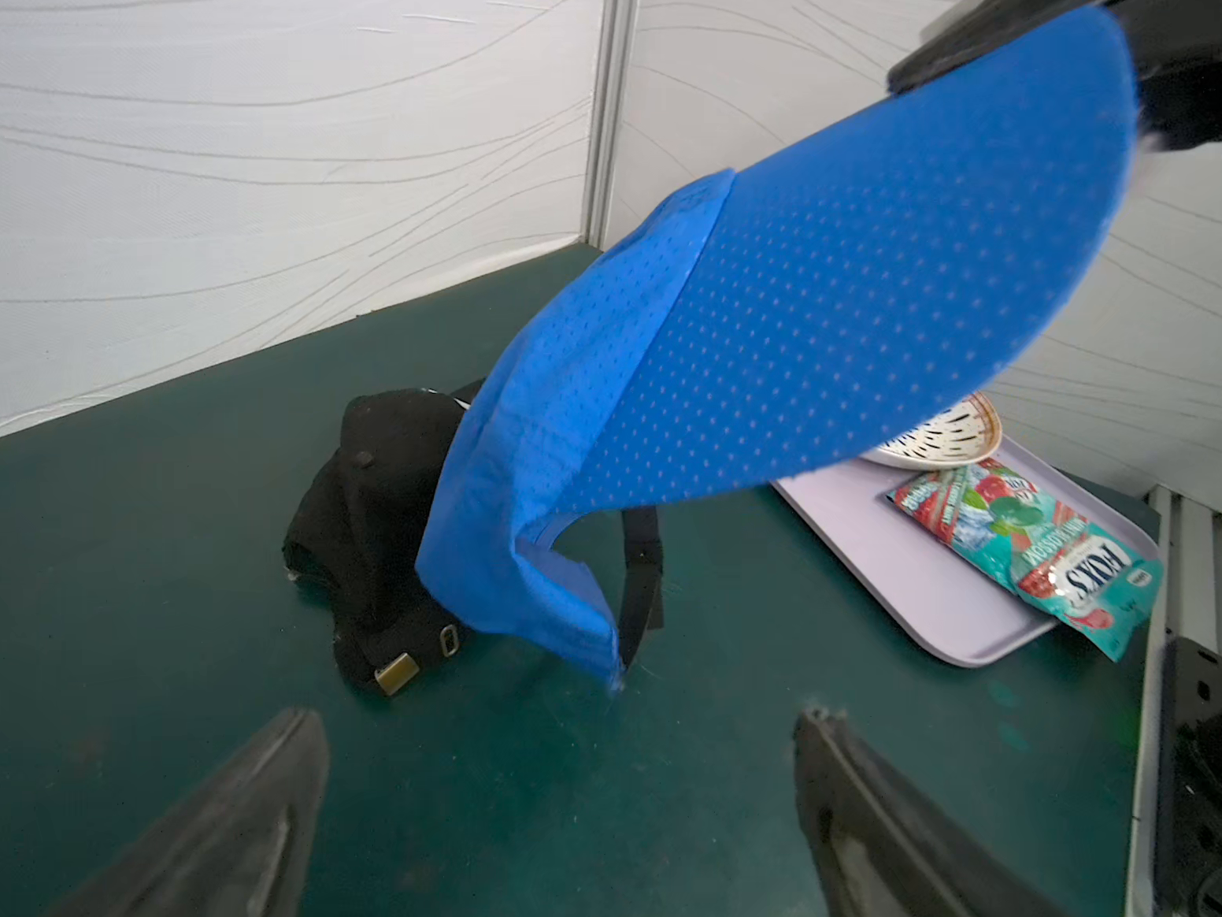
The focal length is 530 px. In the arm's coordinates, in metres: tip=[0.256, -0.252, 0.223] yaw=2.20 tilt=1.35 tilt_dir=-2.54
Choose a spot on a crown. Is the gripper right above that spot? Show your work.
Crown: at (528, 517)
Going straight down, the gripper lands: below the picture
Gap right in the picture ~ -0.007 m
Gap up in the picture ~ 0.058 m
Picture right, in the arm's axes = (cos(yaw), sin(yaw)) = (cos(2.20), sin(2.20)) = (-0.589, 0.808)
Picture up, in the arm's axes = (-sin(yaw), cos(yaw)) = (-0.808, -0.589)
Move = gap right * picture right + gap up * picture up = -0.007 * (-0.589, 0.808) + 0.058 * (-0.808, -0.589) = (-0.043, -0.040) m
Target = tip + move = (0.256, -0.252) + (-0.043, -0.040) = (0.213, -0.292) m
Distance to move = sqrt((-0.043)**2 + (-0.040)**2) = 0.059 m
Lined up (within 0.02 m)? 0.059 >= 0.02, so no
